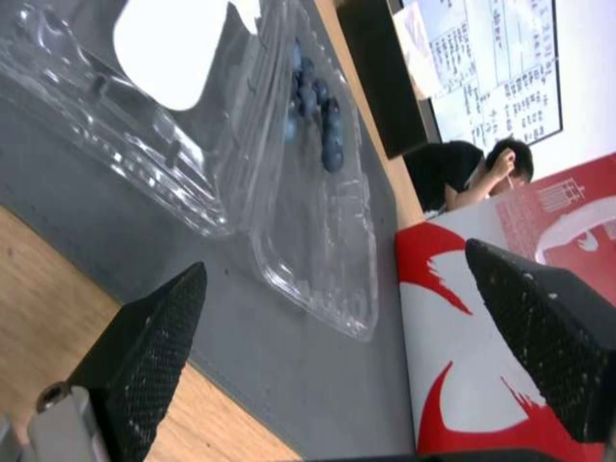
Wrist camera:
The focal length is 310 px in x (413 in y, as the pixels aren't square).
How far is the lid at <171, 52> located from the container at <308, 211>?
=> 14.4 cm
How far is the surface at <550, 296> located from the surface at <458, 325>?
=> 30.1 cm
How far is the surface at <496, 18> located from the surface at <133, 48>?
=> 281.7 cm
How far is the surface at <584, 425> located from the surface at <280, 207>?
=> 17.3 cm
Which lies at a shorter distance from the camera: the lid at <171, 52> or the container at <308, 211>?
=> the lid
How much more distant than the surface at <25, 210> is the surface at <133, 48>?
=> 2.3 cm
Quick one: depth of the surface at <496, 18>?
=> 225.2 cm
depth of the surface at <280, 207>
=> 21.6 cm
